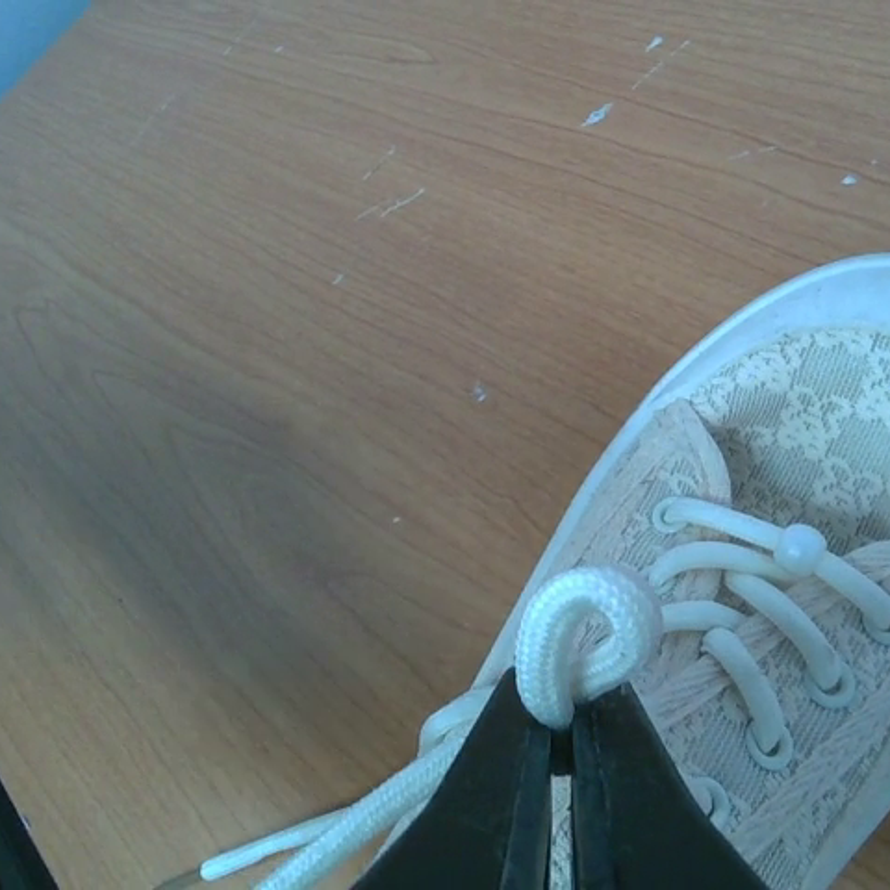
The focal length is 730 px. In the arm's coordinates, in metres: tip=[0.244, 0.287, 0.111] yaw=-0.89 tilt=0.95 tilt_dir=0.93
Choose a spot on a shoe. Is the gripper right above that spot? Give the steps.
Shoe: pixel (881, 416)
Where the gripper would land: (693, 750)
Offset right in the picture ≈ 0.052 m
Offset up in the picture ≈ 0.061 m
Picture right, in the arm's axes = (cos(yaw), sin(yaw)) = (cos(-0.89), sin(-0.89)) = (0.629, -0.777)
Picture up, in the arm's axes = (-sin(yaw), cos(yaw)) = (0.777, 0.629)
Move = offset right · picture right + offset up · picture up = 0.052 · (0.629, -0.777) + 0.061 · (0.777, 0.629) = (0.080, -0.002) m
Goal = tip + move = (0.244, 0.287) + (0.080, -0.002) = (0.324, 0.285) m
Distance to move = √(0.080² + (-0.002)²) = 0.080 m
Lined up (within 0.02 m)? 0.080 ≥ 0.02, so no
